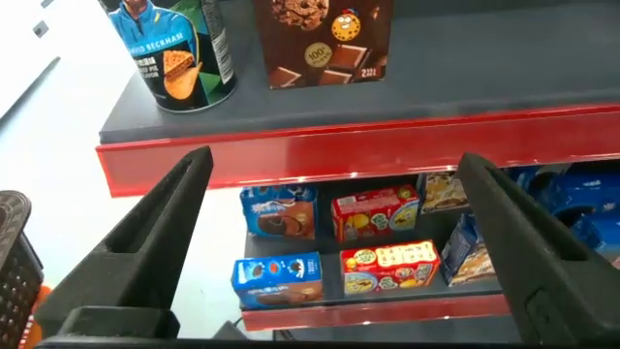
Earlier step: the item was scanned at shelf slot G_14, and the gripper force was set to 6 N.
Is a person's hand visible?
No, none is visible.

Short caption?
Gripper facing stocked snack shelves

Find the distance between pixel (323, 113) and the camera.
8.4 in.

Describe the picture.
A dark two-fingered gripper reaches toward grey shelves with red edges, holding a can and a brown box above and several small red and blue boxes below.

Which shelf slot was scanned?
The item was scanned at slot G_14.

